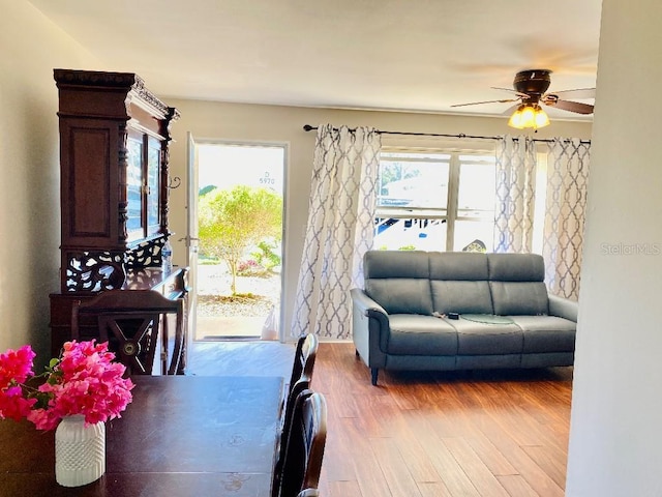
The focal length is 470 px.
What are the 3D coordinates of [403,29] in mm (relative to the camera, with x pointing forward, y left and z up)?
(2441, -382, 1146)

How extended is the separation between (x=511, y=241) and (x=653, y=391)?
3.65m

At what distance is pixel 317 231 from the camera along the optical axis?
457 cm

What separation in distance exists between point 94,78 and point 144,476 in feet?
5.96

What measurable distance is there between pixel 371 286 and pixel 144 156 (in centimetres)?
226

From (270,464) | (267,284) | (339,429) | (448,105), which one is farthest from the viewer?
(267,284)

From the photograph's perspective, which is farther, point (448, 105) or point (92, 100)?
point (448, 105)

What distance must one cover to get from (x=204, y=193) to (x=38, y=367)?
380 cm

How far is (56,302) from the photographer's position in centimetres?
231

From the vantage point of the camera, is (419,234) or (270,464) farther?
(419,234)

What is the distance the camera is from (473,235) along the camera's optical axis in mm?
5035

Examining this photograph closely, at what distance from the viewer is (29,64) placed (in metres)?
2.28

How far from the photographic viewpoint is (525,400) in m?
3.49

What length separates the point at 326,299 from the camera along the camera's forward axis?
4.66m

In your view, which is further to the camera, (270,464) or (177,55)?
(177,55)

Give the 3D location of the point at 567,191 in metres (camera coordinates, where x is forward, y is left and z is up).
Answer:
(4.79, -2.43, 0.59)

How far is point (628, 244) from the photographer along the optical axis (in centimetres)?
140

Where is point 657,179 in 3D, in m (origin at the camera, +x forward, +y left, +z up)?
(1.29, -0.90, 0.19)

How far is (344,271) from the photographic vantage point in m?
4.66

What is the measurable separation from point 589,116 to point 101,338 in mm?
4832

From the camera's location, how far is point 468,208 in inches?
196

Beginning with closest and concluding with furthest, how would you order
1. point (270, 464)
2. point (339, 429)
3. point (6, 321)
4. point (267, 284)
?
1. point (270, 464)
2. point (6, 321)
3. point (339, 429)
4. point (267, 284)

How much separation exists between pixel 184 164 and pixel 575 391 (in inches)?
150
